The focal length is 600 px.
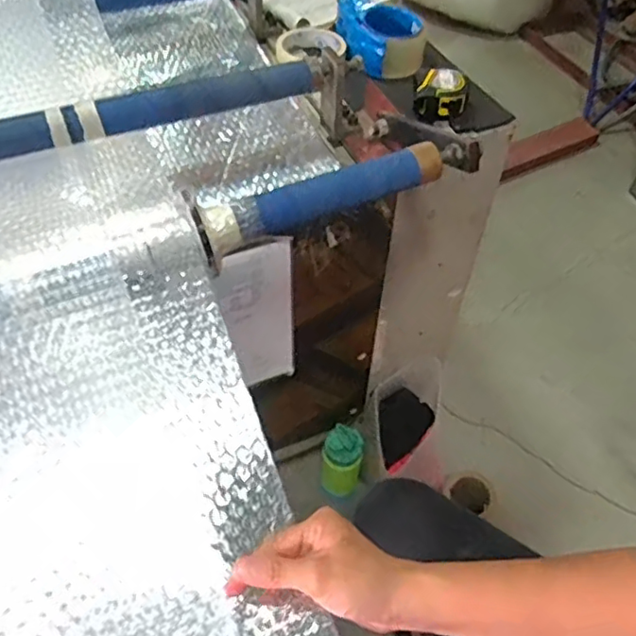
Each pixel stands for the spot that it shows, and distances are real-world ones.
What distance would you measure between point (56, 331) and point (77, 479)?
0.108 m

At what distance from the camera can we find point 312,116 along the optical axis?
765mm

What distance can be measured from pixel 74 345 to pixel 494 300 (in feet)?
4.497

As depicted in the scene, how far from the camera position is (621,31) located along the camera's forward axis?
7.557ft

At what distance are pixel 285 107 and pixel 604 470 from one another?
3.381 ft

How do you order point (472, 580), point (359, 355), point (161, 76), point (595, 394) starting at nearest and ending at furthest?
point (472, 580) < point (161, 76) < point (359, 355) < point (595, 394)

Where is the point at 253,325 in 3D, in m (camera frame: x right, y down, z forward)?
(-0.084, 0.010, 0.793)

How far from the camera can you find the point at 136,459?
0.433m

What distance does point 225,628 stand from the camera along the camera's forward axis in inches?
15.52

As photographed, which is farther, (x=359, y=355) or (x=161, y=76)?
(x=359, y=355)

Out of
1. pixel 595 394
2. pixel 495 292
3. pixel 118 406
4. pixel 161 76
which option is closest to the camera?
pixel 118 406

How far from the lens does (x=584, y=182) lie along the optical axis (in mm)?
1856

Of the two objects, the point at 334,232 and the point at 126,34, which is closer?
the point at 334,232

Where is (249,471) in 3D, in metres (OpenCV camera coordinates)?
(-0.049, 0.111, 0.439)

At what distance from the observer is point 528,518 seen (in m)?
1.347

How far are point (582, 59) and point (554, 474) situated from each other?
171.0 cm

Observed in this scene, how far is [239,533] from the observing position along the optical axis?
1.400ft

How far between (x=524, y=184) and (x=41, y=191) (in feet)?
4.987

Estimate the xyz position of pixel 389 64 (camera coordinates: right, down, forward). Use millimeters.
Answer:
(96, -339, 798)

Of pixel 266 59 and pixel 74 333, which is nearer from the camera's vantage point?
pixel 74 333

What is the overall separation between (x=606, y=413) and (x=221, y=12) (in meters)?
1.173

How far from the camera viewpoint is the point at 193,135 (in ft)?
2.298

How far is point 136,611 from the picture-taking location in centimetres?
39.8
